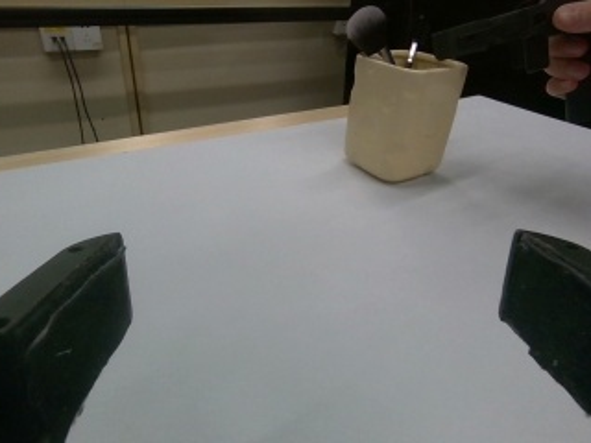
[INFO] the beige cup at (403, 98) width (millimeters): 97
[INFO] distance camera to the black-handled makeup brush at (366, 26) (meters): 0.353
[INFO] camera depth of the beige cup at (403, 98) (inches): 13.5
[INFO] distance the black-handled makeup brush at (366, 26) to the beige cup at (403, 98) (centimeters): 7.4
